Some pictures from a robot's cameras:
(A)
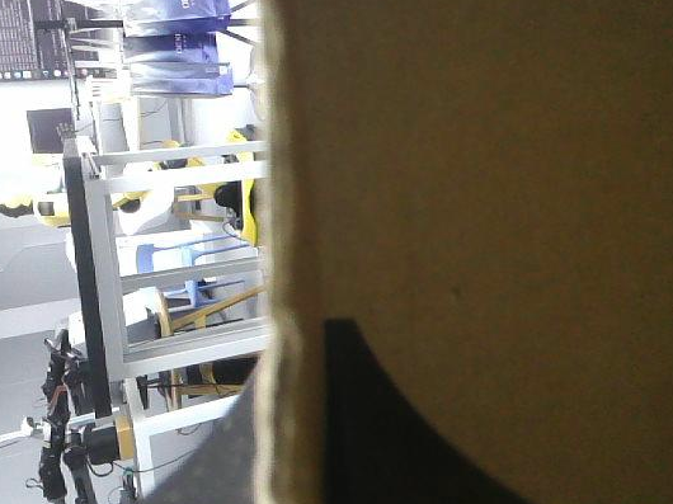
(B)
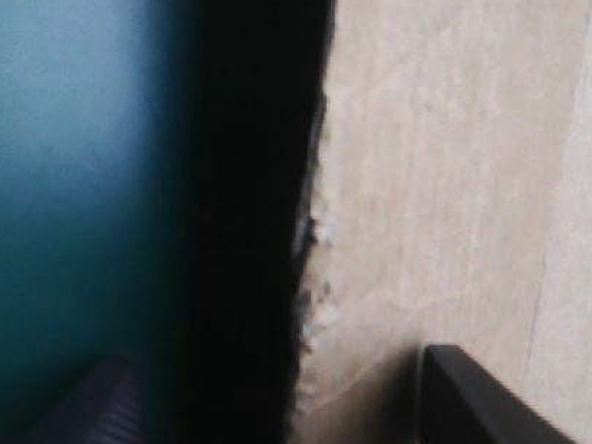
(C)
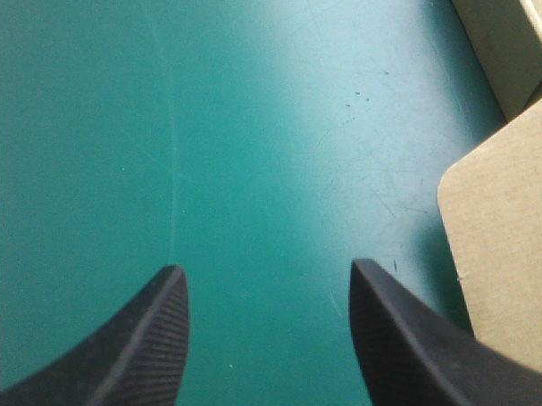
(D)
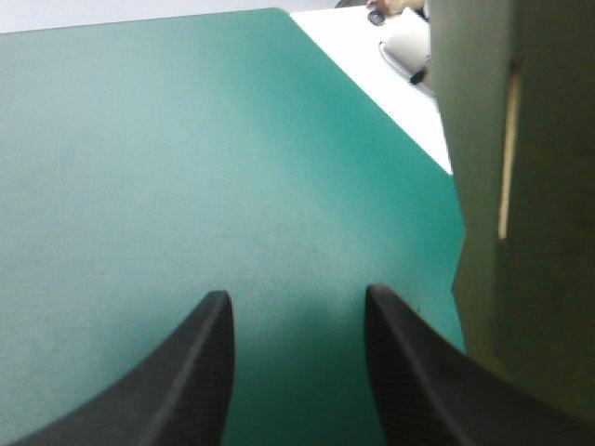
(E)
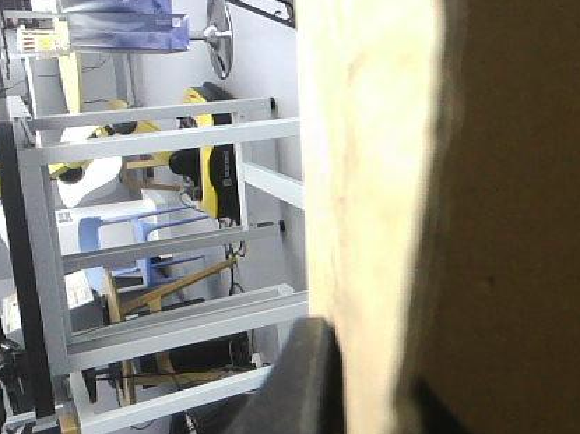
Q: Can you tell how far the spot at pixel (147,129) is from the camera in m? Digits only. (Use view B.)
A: 0.12
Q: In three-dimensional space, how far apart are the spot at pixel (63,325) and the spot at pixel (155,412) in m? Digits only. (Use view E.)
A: 0.37
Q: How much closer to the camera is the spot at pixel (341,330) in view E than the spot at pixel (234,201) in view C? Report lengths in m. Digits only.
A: 0.27
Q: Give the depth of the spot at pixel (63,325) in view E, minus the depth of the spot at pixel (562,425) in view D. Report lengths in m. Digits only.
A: 1.85
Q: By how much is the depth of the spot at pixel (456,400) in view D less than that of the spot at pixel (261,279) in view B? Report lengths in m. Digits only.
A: 0.06
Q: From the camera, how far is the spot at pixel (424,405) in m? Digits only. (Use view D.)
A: 0.07
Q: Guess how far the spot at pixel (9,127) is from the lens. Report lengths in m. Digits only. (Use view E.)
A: 1.69
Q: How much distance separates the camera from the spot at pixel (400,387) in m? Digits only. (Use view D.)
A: 0.09
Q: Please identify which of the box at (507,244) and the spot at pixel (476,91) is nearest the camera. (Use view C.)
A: box at (507,244)
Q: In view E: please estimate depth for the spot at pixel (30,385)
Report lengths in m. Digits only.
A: 1.88
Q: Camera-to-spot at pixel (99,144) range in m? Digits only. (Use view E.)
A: 1.88
